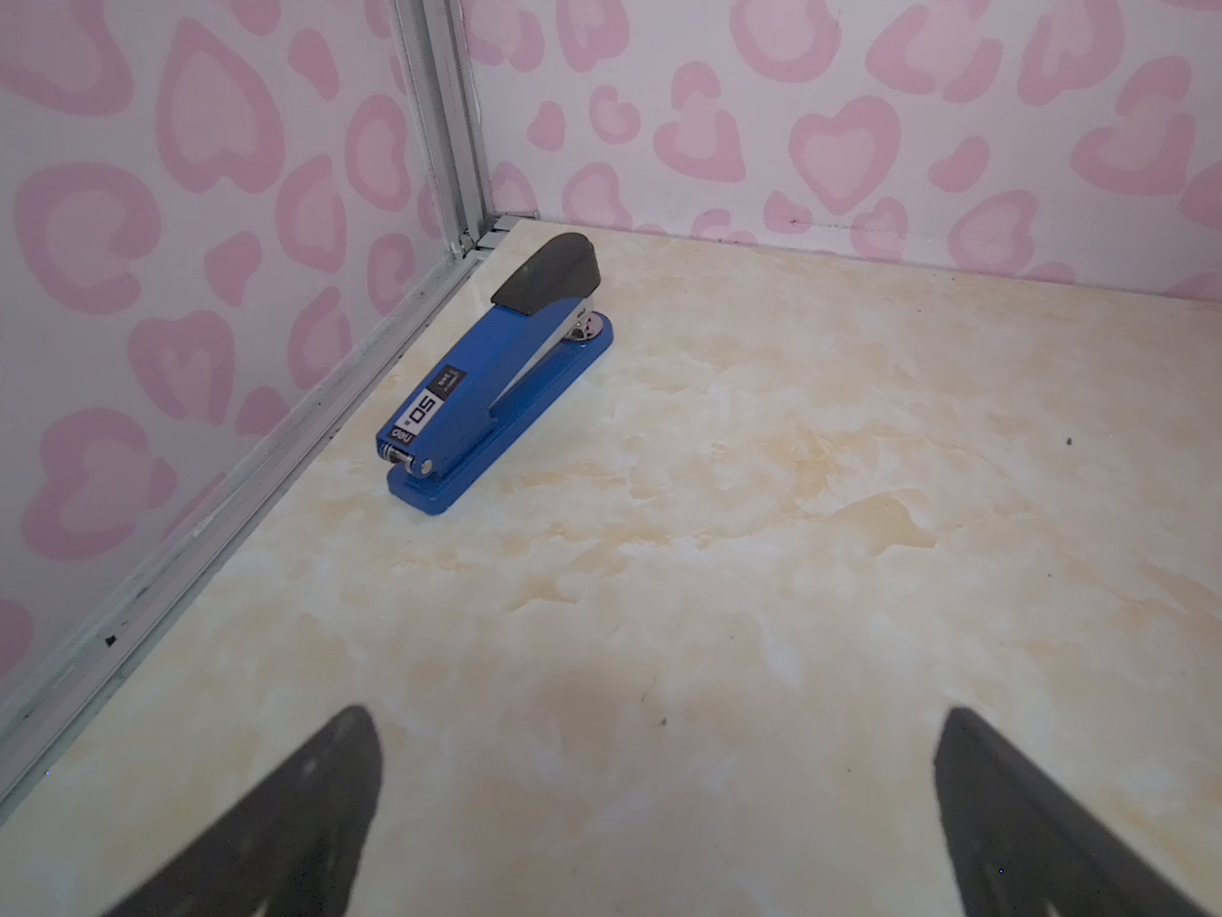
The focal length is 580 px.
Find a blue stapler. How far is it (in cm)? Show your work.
Position in the image: (542, 333)
Endpoints: (388, 483), (599, 271)
Size in pixels = √((599 − 388)² + (483 − 271)²) = 299 px
True size ≈ 14.4 cm
Depth = focal length × true size ÷ size in pixels = 580 × 14.4 ÷ 299 = 27.9 cm
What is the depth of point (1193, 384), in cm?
31.7
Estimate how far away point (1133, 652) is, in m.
0.21
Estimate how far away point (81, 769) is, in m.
0.19
